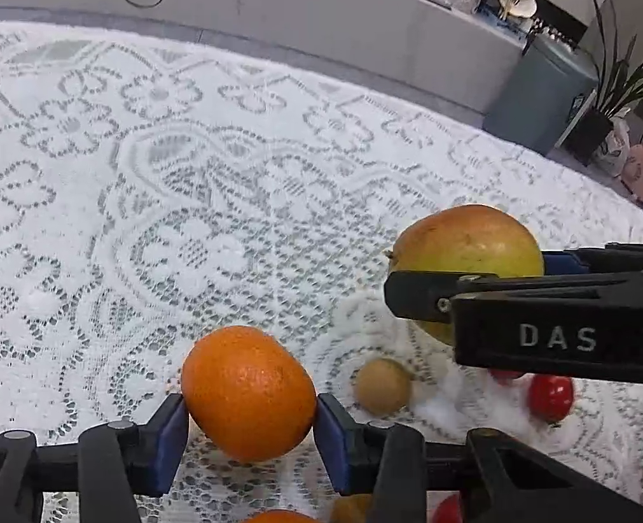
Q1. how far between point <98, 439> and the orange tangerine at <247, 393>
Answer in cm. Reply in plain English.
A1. The actual distance between point <98, 439> and the orange tangerine at <247, 393> is close to 4.9 centimetres.

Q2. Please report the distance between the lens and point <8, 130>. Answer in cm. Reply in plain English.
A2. From where the picture was taken, point <8, 130> is about 25.1 centimetres away.

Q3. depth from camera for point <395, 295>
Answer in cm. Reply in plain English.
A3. As far as I can tell, point <395, 295> is 19.2 centimetres from the camera.

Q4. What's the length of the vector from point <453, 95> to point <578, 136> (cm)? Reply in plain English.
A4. The distance separating point <453, 95> and point <578, 136> is roughly 64.8 centimetres.

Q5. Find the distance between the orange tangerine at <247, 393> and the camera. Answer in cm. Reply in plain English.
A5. The orange tangerine at <247, 393> appears at a camera distance of 13.0 centimetres.

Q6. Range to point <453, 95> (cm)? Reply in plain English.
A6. Point <453, 95> sits 156.8 centimetres from the camera.

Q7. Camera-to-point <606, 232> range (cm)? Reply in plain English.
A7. The distance from the camera to point <606, 232> is 46.3 centimetres.

